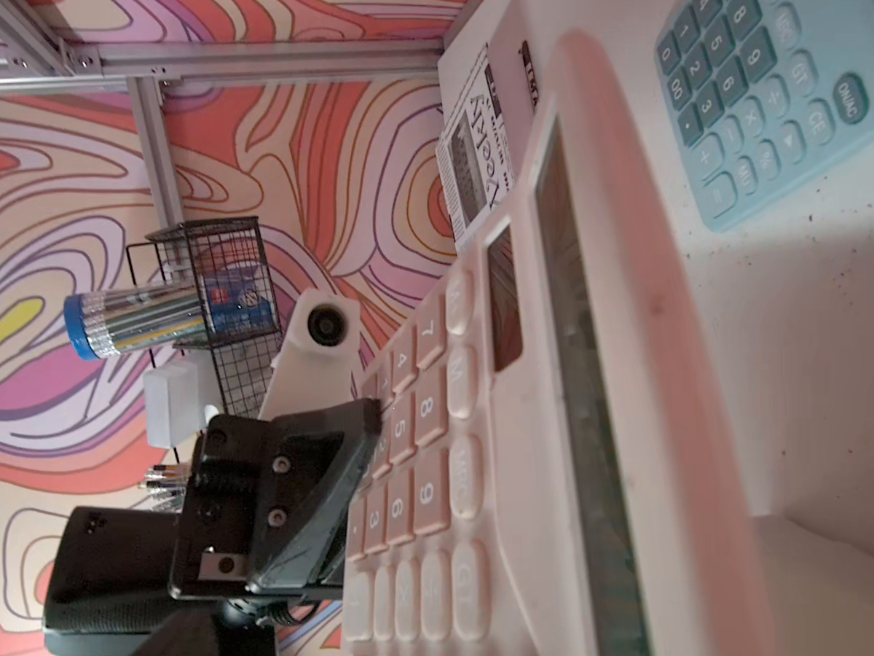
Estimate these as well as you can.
[INFO] side offset the blue calculator: Right: 15.6 cm.
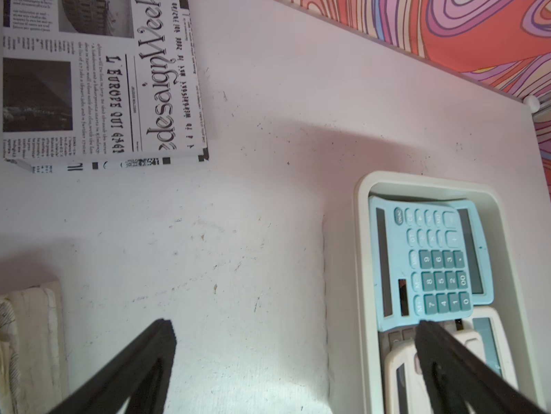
[INFO] side offset the blue calculator: Right: 13.6 cm.
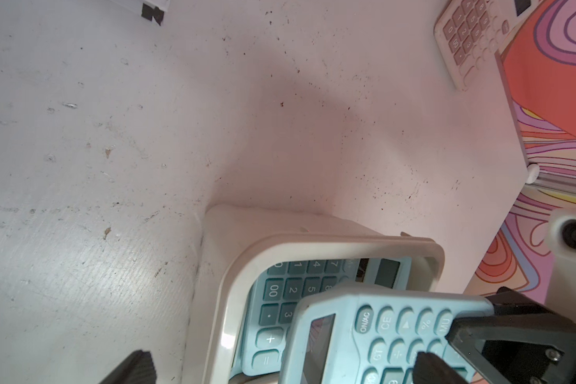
[INFO] side offset the blue calculator at (290, 281): Left: 0.6 cm.
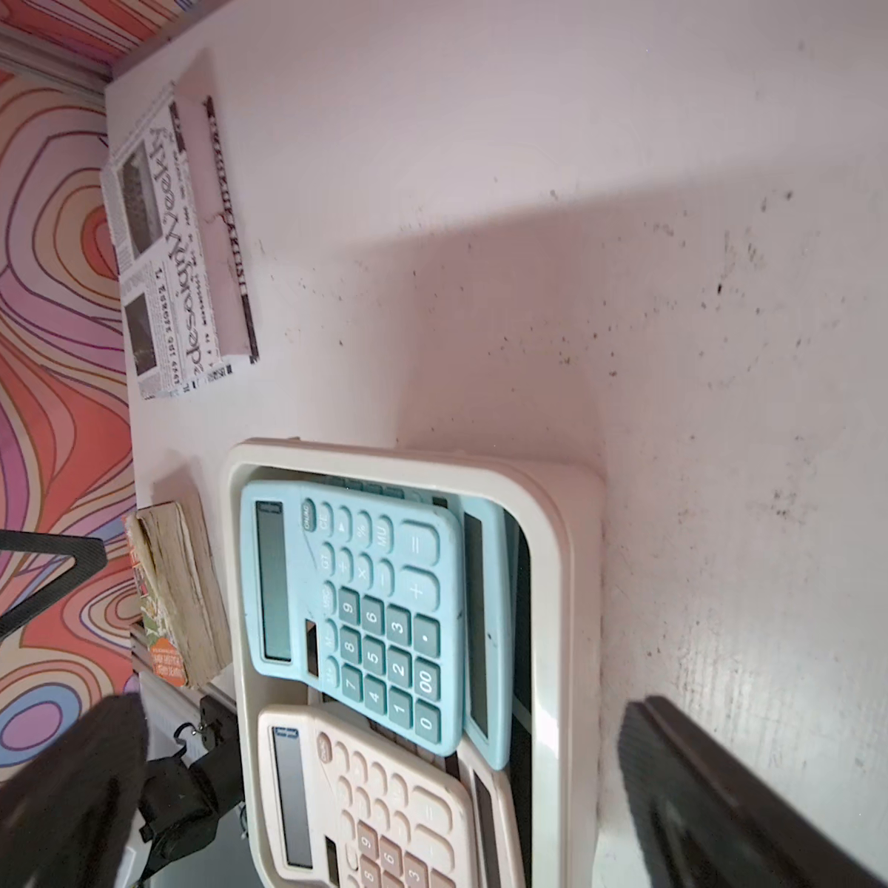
[INFO] side offset the calculator at (350, 559): Left: 2.5 cm.
